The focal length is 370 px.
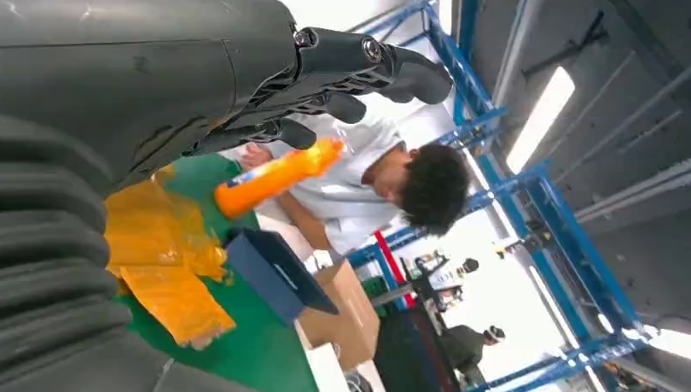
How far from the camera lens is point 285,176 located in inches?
30.06

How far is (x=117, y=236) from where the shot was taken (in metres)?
0.462

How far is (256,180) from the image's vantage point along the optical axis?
76.5cm

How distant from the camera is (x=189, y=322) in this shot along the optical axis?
1.450 ft

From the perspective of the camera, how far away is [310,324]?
0.859 metres

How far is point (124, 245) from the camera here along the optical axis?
1.519 ft

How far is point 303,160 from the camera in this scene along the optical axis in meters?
0.762

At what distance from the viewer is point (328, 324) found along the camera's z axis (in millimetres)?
858
